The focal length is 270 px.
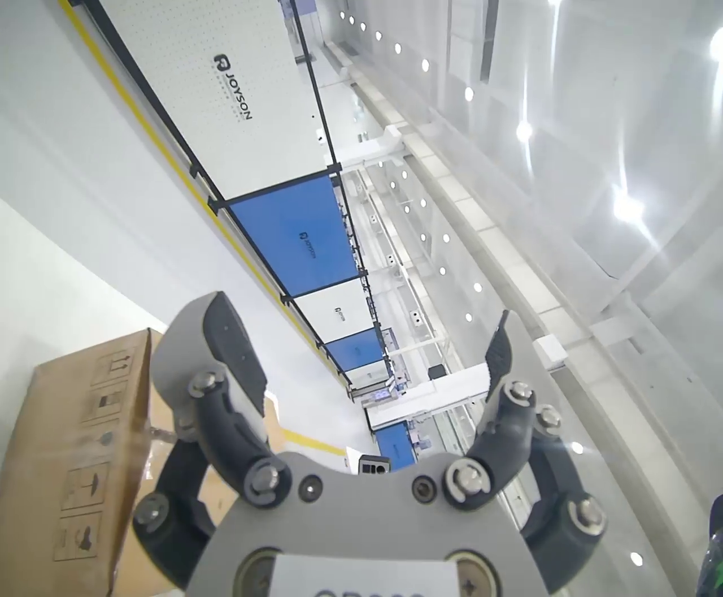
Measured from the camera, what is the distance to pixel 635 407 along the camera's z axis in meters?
4.537

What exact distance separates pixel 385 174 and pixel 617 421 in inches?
332.00

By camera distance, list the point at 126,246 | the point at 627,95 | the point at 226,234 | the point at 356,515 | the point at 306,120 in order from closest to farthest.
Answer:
1. the point at 356,515
2. the point at 126,246
3. the point at 306,120
4. the point at 226,234
5. the point at 627,95

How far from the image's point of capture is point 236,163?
6.957ft

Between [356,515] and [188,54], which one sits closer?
[356,515]

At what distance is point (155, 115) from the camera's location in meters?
1.817

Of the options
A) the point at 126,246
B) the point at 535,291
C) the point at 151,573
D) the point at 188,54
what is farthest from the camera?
the point at 535,291

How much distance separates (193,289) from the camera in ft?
5.670

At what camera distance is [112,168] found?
1290 millimetres

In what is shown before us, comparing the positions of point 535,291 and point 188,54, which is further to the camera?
point 535,291

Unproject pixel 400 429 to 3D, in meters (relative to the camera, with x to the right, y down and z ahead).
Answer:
(0.772, 3.223, 6.561)

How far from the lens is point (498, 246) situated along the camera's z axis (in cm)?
632.6

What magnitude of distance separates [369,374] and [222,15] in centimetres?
580.2

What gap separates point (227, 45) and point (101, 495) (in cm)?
228.8

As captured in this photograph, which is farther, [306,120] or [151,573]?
[306,120]

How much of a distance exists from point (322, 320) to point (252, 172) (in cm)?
233.3

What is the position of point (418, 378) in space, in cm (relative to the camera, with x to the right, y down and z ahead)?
(128.2, 204.3, 687.9)

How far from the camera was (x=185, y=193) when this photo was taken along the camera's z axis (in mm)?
1947

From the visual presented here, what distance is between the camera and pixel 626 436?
434.2 centimetres

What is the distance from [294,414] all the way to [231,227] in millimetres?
1995

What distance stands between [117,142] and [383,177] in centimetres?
816.7

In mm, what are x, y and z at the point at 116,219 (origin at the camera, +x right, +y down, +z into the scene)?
(-1226, -384, 1241)

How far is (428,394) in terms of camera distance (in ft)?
20.074
